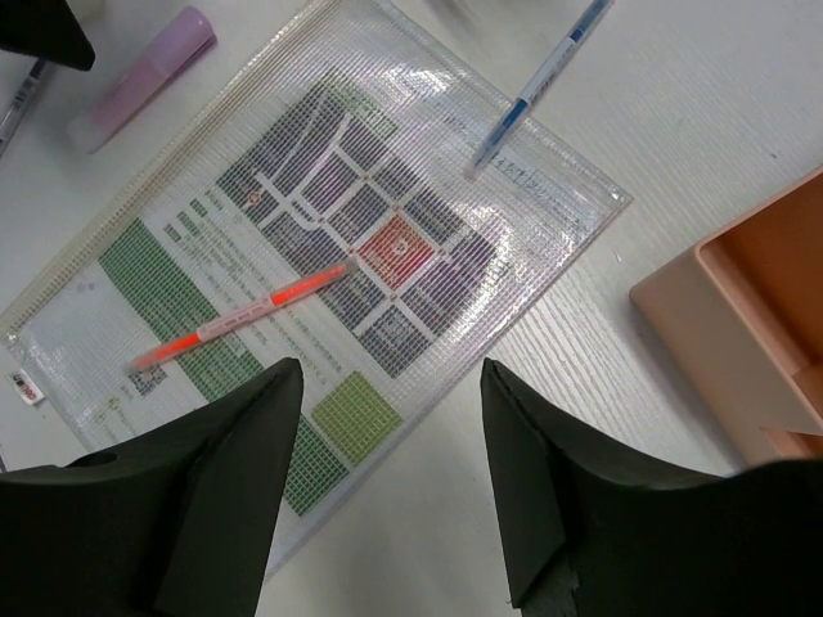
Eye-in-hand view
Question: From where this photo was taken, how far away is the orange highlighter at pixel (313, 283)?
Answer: 294 mm

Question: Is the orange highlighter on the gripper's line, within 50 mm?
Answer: nope

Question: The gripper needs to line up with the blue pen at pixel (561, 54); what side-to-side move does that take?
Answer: 93 mm to the right

